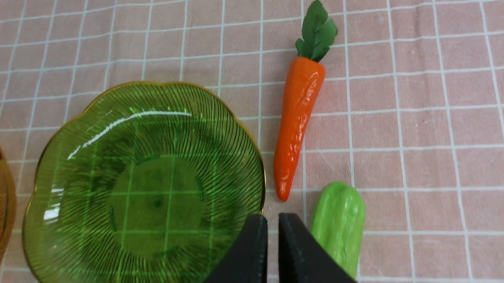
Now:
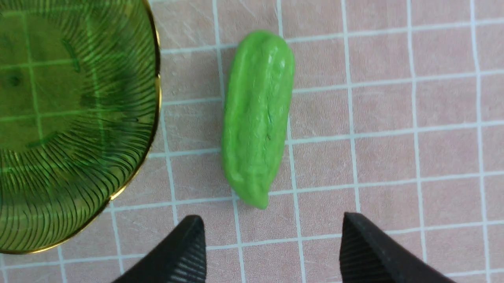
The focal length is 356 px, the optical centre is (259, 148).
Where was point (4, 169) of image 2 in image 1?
[132, 272]
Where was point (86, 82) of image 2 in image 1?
[206, 209]
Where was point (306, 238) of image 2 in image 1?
out of view
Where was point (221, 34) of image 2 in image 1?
[307, 181]
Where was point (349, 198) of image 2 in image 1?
out of view
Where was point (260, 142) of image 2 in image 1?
hidden
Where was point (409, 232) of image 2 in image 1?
out of view
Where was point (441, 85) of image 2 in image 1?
[491, 238]
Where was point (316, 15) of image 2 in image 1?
[382, 173]
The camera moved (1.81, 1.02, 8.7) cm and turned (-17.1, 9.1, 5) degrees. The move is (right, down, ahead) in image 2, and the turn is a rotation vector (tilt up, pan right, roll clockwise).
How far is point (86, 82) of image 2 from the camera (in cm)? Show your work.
In image 1: (206, 209)
Lens distortion: small
With the camera's turn undone = (206, 209) rotated by (17.1, -9.1, -5) degrees = (148, 109)
Shift in x = 148 - 86 = 62 px
Pixels from centre = 148 - 259 = -111 px
Depth = (focal length · move right - pixels from centre · move ahead) / shift = (356 · 1.81 - (-111) · 8.7) / 62 = (644.36 - (-965.7)) / 62 = 1610.06 / 62 = 26.0 cm
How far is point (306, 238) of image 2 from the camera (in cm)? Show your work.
In image 1: out of view, so can't triangulate
Estimated depth ≈ 28.8 cm
